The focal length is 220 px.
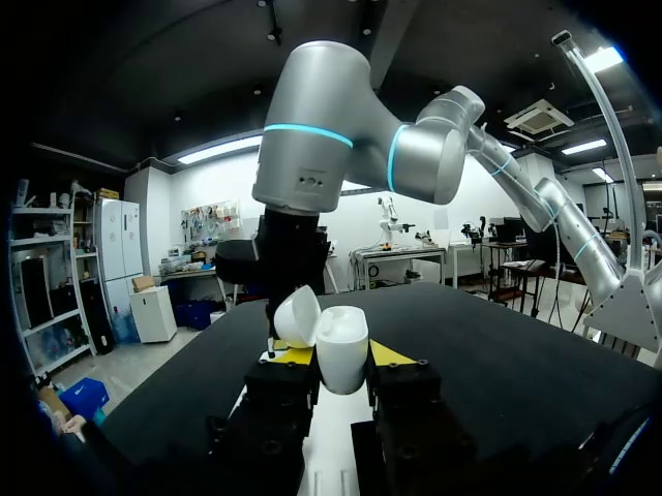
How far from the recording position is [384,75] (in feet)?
6.33

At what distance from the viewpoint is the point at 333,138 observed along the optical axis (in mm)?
177

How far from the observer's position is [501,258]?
2711 mm

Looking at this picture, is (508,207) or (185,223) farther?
(508,207)

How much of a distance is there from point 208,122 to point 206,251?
2.03 m

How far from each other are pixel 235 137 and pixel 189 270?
1997 millimetres

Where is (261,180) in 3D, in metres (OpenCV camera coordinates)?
(-0.082, -0.077, 0.189)

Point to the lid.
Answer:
[298, 315]

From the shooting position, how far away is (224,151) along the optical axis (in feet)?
8.36

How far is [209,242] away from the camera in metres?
2.89

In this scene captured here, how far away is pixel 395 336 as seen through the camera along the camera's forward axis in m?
0.36

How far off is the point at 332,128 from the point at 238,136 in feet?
10.57

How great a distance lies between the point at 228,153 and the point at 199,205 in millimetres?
965

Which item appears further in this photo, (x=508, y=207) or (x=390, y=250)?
(x=508, y=207)

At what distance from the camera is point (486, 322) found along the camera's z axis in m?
0.35

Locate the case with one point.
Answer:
(341,352)

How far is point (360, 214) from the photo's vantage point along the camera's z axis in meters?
3.09

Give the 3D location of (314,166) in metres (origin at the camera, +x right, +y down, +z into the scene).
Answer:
(-0.028, -0.084, 0.182)

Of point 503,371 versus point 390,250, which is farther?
point 390,250
